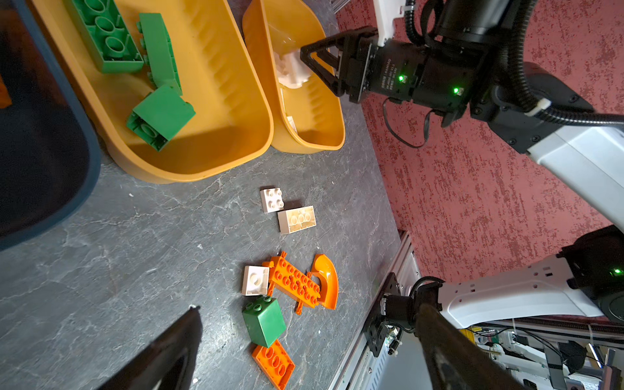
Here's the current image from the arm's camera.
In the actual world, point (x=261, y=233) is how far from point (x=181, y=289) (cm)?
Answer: 11.4 centimetres
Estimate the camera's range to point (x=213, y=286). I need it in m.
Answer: 0.249 metres
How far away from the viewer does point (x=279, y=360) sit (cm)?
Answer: 28.9 centimetres
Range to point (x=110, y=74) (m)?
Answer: 0.206 metres
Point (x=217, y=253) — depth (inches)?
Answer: 10.2 inches
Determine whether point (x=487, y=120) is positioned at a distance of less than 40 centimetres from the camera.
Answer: Yes
